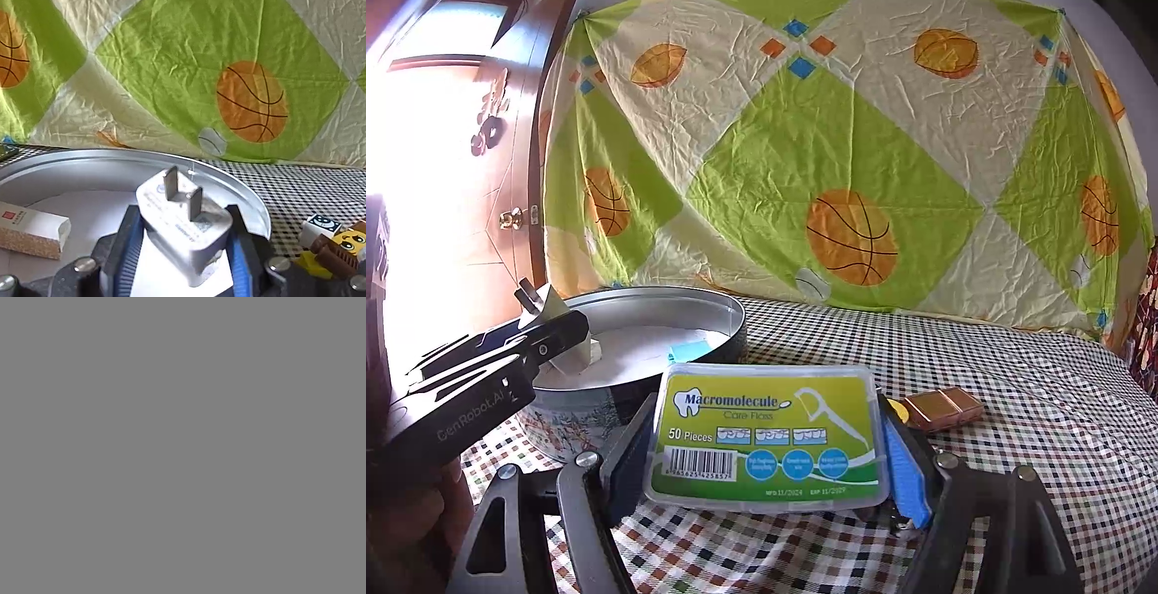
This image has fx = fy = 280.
**Pick the nearer of the round tin near <110, 177> and the white plug near <185, 226>.**
The white plug.

**How far does pixel <101, 123> lie from the point of view of this shot?**
~525 mm.

**So how far away from us is pixel <365, 46> in this picture?**
~498 mm.

**Checking: how far is the white plug near <185, 226> from the round tin near <110, 177>?**
~275 mm.

**Guess how far pixel <38, 249> is from the lens.**
~201 mm.

**Work out how much farther pixel <70, 118> lies from the camera than pixel <186, 193> does.**
~406 mm.

**Which object, pixel <181, 98> or pixel <150, 277>, has more distance to the camera?**
Pixel <181, 98>.

**Any idea how far pixel <38, 249> is from pixel <101, 123>?**
~354 mm.

